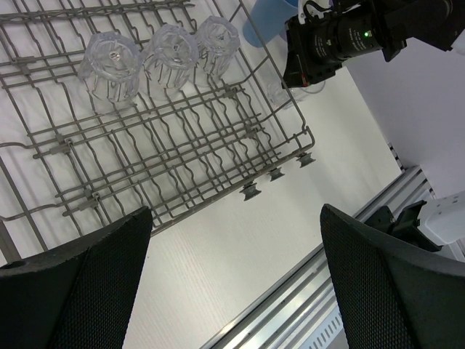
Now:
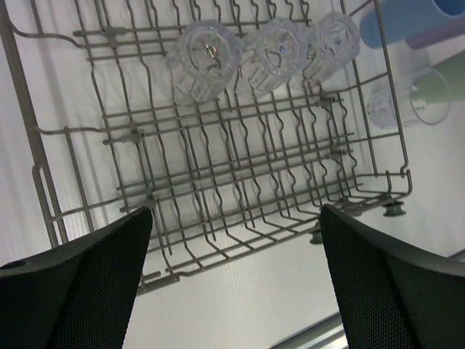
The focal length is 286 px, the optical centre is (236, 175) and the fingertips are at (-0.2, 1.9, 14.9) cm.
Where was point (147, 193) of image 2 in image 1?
[86, 195]
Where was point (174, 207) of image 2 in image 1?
[115, 202]
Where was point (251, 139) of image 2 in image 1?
[174, 133]
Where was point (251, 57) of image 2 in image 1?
[153, 61]
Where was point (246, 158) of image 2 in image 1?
[173, 148]
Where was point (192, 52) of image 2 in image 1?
[99, 58]
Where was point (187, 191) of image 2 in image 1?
[125, 186]
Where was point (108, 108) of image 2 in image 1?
[32, 128]
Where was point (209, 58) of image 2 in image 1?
[115, 61]
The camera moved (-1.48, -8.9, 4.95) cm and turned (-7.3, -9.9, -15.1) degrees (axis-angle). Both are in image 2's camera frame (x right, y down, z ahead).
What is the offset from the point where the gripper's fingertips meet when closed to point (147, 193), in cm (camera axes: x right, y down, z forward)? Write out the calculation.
Same point in image 1: (86, 195)
Lens distortion: small
With the camera's turn undone = (86, 195) rotated by (7.3, 9.9, 15.1) degrees = (148, 128)
Shift in y = 128 − 193 = -65 px
Pixels from centre = 128 − 175 = -47 px
Depth = (focal length × move down − pixels from centre × move ahead) ÷ shift = (286 × (-8.9) − (-47) × 4.95) ÷ (-65) = (-2545.4 − (-232.65)) ÷ (-65) = -2312.75 ÷ (-65) = 35.6 cm
Right of the camera = (x − centre x) × depth ÷ focal length = (147 − 236) × 35.6 ÷ 286 = -11.1 cm
Down from the camera = (y − centre y) × depth ÷ focal length = (193 − 175) × 35.6 ÷ 286 = 2.2 cm
Offset = (right, down, depth) − fingertips = (-11.1, 2.2, 35.6) − (-0.2, 1.9, 14.9) = (-10.9, 0.3, 20.7) cm
Between the fingers? no
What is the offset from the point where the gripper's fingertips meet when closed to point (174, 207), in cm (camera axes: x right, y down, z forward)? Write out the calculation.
Same point in image 1: (115, 202)
Lens distortion: small
With the camera's turn undone = (115, 202) rotated by (7.3, 9.9, 15.1) degrees = (171, 141)
Shift in y = 141 − 207 = -66 px
Pixels from centre = 141 − 175 = -34 px
Depth = (focal length × move down − pixels from centre × move ahead) ÷ shift = (286 × (-8.9) − (-34) × 4.95) ÷ (-66) = (-2545.4 − (-168.3)) ÷ (-66) = -2377.1 ÷ (-66) = 36.0 cm
Right of the camera = (x − centre x) × depth ÷ focal length = (174 − 236) × 36.0 ÷ 286 = -7.8 cm
Down from the camera = (y − centre y) × depth ÷ focal length = (207 − 175) × 36.0 ÷ 286 = 4.0 cm
Offset = (right, down, depth) − fingertips = (-7.8, 4.0, 36.0) − (-0.2, 1.9, 14.9) = (-7.6, 2.1, 21.1) cm
Between the fingers? no
